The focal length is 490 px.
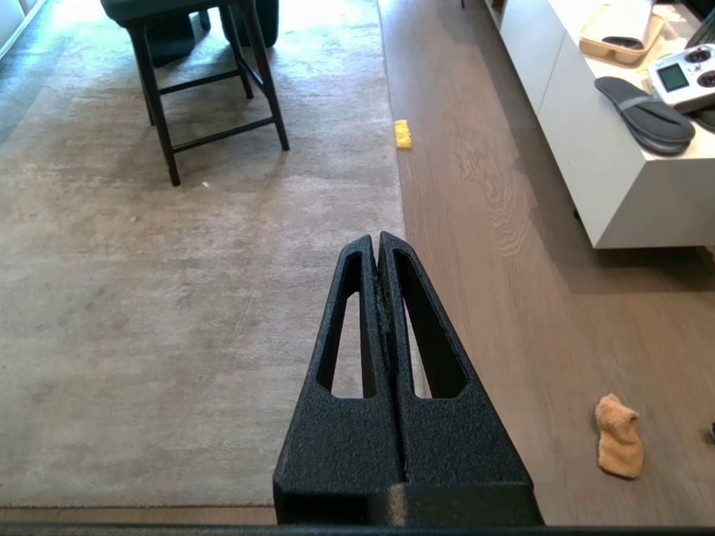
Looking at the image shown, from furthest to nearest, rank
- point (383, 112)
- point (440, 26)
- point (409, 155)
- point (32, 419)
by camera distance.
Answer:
point (440, 26), point (383, 112), point (409, 155), point (32, 419)

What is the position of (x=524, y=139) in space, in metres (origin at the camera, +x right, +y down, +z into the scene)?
(0.595, -0.458, 1.750)

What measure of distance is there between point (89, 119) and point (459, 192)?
1434mm

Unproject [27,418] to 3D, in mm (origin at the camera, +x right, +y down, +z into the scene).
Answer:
(-787, 360, 1087)

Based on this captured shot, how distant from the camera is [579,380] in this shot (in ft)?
3.847

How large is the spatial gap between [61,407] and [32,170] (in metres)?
0.962

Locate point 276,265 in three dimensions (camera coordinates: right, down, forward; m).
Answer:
(-0.236, -0.005, 1.377)

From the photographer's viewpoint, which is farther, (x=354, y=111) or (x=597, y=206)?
(x=354, y=111)

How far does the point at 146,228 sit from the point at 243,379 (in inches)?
24.68

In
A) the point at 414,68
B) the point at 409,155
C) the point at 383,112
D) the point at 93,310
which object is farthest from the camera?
the point at 414,68

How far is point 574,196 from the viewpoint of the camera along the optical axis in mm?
1411

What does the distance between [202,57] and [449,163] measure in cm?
122.6

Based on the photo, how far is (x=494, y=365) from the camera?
119.7 cm

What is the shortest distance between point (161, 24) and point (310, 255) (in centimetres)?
125.5

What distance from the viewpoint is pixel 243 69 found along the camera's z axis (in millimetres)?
1775

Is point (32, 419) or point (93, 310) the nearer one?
point (32, 419)

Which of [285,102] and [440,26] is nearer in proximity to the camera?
[285,102]

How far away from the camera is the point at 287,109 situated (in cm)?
183.7

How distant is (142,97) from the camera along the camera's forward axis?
1868mm

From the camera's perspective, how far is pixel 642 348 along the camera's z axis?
1.230 m

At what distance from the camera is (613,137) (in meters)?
1.182

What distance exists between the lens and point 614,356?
1216 millimetres

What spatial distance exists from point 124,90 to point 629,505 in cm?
216.8
